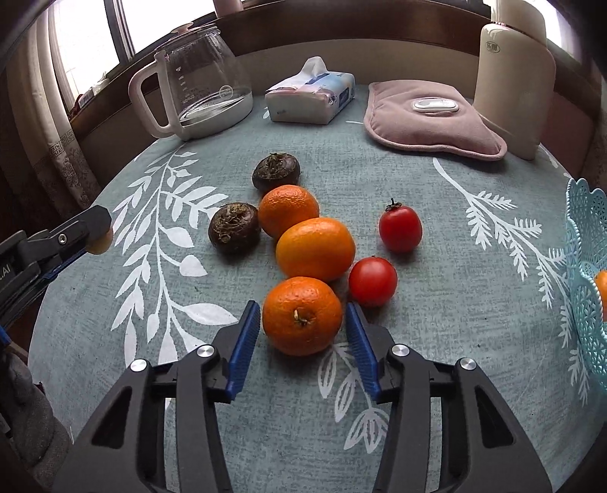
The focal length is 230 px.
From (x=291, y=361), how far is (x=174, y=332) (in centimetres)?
8.2

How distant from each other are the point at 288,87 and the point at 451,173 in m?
0.226

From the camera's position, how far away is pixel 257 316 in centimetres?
11.5

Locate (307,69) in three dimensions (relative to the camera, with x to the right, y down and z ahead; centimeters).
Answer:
(1.0, -29.1, 29.5)

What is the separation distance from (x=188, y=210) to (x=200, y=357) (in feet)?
0.561

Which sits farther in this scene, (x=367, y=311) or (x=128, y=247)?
(x=128, y=247)

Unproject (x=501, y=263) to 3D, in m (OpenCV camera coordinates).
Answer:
(0.142, 0.010, 0.120)

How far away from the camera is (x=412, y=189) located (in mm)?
173

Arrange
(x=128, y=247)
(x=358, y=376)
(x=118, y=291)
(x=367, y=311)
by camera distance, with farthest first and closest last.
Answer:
(x=128, y=247) → (x=118, y=291) → (x=367, y=311) → (x=358, y=376)

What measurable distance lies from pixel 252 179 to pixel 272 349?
145 mm

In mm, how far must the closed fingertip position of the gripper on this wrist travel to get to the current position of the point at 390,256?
66

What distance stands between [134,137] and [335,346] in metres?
0.810

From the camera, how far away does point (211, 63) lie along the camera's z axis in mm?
261

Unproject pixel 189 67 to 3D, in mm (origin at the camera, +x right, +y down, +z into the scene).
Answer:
(-175, -286, 252)

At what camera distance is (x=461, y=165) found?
7.10 inches

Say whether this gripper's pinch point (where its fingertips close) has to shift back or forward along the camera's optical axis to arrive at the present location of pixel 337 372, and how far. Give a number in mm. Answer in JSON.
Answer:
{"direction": "back", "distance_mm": 23}

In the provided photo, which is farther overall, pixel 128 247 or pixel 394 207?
pixel 128 247

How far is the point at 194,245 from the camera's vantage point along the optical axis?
0.178m

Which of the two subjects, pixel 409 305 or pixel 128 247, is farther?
pixel 128 247

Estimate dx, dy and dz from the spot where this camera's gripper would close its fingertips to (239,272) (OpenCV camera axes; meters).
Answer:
(-0.043, -0.020, 0.026)

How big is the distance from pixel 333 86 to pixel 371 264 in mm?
264

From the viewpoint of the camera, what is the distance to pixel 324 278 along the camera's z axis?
12.4 cm

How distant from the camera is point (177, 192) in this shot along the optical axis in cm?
22.9

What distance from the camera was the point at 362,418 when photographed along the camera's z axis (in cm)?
9.0

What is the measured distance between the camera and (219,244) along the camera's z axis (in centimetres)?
15.6

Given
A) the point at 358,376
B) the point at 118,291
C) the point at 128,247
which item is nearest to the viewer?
the point at 358,376

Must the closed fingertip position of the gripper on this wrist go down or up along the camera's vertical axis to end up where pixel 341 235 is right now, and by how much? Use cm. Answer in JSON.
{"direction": "up", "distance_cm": 4.3}
